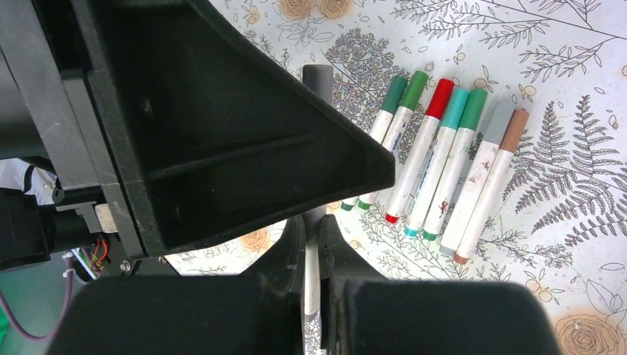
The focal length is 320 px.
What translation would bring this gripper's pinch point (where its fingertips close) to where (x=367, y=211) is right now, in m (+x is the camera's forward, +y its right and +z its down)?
(0.138, 0.047, 0.009)

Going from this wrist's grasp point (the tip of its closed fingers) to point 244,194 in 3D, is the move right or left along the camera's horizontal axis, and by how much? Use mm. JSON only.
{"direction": "left", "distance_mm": 22}

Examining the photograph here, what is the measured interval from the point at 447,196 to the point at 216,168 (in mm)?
204

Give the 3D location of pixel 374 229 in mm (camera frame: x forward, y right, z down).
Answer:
(285, 52, 43)

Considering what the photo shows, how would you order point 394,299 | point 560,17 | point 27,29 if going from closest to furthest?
point 394,299, point 27,29, point 560,17

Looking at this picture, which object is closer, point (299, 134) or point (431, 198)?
point (299, 134)

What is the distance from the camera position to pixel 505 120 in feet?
0.76

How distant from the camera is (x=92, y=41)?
0.07 m

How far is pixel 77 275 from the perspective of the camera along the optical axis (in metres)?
0.48

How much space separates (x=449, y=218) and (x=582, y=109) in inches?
4.63

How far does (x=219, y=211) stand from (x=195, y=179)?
0.041ft

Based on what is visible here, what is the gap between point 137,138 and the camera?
0.254 ft

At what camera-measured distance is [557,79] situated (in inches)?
8.84

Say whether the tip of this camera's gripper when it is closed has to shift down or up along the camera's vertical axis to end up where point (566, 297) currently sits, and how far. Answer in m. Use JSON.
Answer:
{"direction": "down", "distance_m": 0.066}

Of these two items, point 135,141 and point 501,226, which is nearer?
point 135,141

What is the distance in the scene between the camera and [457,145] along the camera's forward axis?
0.804 feet

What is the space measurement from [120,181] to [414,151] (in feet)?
0.73

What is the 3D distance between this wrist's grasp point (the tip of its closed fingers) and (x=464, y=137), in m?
0.15

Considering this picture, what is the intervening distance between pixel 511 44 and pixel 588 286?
0.18 m

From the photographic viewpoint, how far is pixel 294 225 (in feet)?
0.40

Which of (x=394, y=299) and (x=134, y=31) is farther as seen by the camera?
(x=134, y=31)

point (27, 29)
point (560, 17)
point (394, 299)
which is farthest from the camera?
point (560, 17)

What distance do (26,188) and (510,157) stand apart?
2.233 feet

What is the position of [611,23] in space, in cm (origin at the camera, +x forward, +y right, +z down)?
(21.1, 19.6, -10.5)

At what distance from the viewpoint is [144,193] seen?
3.17 inches

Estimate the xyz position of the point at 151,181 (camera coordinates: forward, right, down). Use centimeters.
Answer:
(8.2, -4.3, 0.0)

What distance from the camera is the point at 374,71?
10.96 inches
